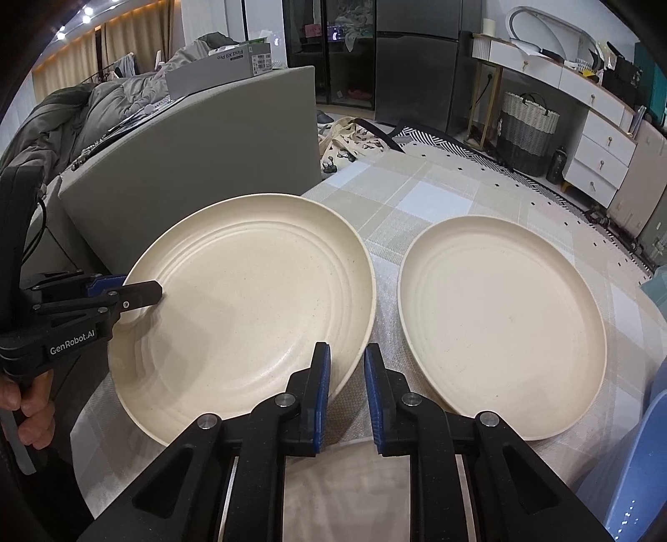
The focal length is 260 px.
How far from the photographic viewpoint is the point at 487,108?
1.17m

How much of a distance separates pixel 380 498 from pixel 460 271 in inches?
6.84

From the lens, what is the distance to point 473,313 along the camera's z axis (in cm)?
17.2

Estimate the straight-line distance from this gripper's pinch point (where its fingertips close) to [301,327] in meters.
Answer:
0.04

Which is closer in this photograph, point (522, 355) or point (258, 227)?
point (522, 355)

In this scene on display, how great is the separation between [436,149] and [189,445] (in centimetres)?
144.0

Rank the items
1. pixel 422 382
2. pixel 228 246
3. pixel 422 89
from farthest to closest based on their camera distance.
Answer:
1. pixel 422 89
2. pixel 228 246
3. pixel 422 382

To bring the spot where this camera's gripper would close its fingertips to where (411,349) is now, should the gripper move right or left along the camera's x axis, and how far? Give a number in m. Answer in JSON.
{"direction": "right", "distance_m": 0.037}

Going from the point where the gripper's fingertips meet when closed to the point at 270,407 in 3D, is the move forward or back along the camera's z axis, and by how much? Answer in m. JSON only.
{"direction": "back", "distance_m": 0.058}

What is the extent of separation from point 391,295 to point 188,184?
0.29m

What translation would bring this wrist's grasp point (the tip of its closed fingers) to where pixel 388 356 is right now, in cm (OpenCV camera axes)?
(2.6, 0.6, 2.7)

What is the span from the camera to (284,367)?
0.13 m

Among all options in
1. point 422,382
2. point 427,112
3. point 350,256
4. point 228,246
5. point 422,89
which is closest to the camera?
point 422,382

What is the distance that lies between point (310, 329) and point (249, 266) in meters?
0.07

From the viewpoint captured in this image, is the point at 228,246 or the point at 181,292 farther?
the point at 228,246

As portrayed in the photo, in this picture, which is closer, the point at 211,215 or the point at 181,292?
the point at 181,292

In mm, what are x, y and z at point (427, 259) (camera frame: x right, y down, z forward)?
(67, -24, 203)

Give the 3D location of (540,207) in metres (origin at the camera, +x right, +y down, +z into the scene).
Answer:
(0.891, -0.370, 0.876)

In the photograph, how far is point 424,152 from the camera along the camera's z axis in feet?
3.65

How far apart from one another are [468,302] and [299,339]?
0.411 ft

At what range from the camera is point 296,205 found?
7.59 inches

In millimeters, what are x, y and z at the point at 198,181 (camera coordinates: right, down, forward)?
(-199, -144, 284)

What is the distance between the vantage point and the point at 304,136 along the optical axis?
41.4cm

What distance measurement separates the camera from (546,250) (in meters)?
0.18

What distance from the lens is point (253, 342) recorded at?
143 mm

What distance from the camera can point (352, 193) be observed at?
0.27 meters

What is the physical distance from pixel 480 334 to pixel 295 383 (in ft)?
0.45
